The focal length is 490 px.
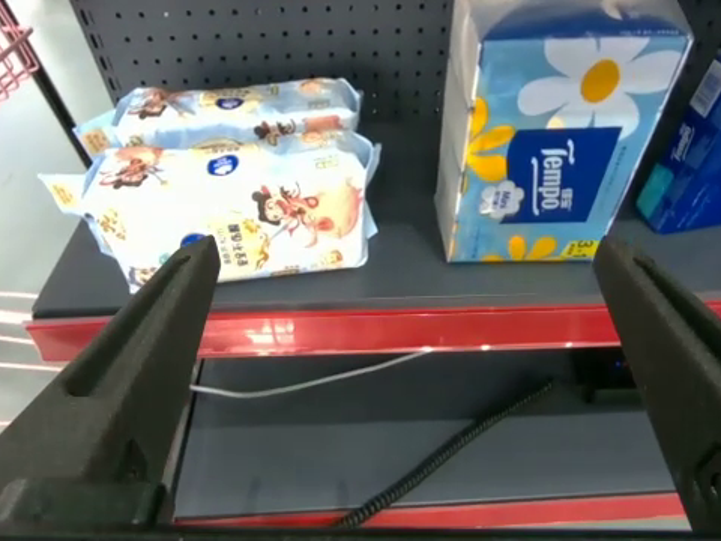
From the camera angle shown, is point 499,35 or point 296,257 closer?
point 499,35

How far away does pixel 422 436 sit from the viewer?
29.84 inches

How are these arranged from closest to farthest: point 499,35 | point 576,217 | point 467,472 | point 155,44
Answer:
point 499,35 < point 576,217 < point 155,44 < point 467,472

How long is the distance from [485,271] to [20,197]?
52.11 inches

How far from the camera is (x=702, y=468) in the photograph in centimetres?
8.6

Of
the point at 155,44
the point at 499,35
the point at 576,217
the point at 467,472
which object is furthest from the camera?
the point at 467,472

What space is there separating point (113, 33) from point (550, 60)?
46.3 centimetres

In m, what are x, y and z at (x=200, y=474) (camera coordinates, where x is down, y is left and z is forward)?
(0.297, 0.232, 0.728)

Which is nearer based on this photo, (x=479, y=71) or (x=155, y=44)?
(x=479, y=71)

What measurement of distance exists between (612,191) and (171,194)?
0.332 metres

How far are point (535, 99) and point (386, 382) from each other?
1.909 feet

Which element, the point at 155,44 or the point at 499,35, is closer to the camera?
the point at 499,35

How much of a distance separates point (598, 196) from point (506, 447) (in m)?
0.486

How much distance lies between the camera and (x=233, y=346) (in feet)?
1.380

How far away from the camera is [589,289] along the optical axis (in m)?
0.420

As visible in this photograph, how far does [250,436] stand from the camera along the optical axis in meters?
0.763

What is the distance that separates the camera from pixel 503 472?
0.716 m

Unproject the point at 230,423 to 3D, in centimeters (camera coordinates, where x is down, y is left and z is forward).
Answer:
(23.9, 20.1, 78.0)

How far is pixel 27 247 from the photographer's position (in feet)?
3.887

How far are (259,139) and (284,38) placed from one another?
0.167 meters

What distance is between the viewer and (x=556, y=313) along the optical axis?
41.4 centimetres

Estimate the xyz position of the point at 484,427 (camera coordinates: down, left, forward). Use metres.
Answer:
(0.240, -0.191, 0.757)

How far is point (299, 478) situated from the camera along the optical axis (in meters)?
0.719
